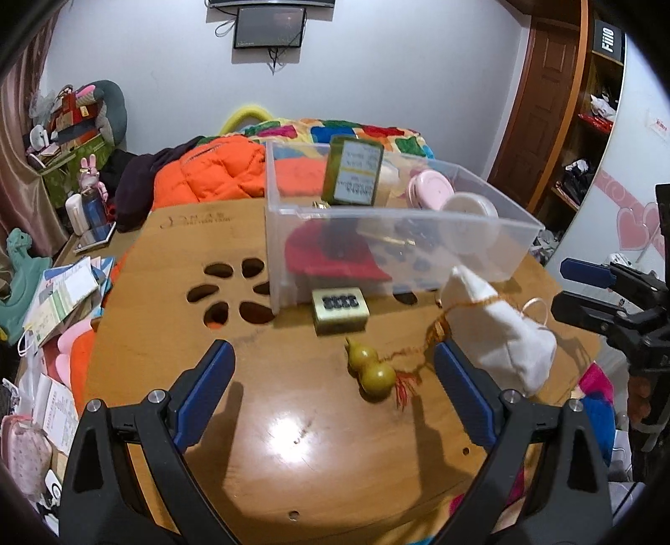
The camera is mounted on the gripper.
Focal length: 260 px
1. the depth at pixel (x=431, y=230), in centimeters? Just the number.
15.9
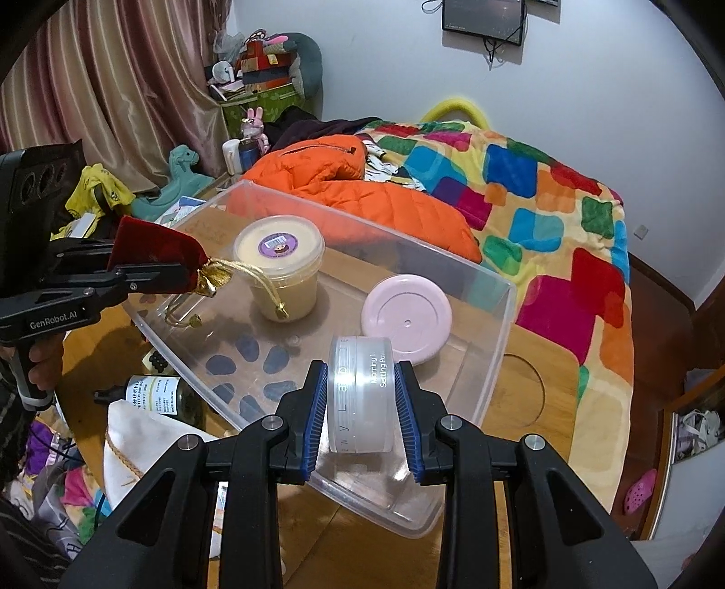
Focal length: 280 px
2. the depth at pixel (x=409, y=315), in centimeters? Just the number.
17.8
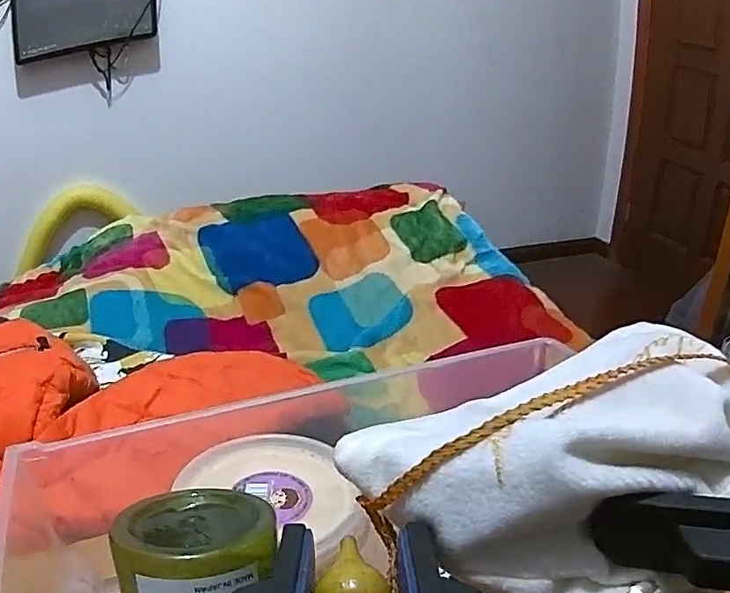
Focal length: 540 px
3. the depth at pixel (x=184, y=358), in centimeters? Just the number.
40.1
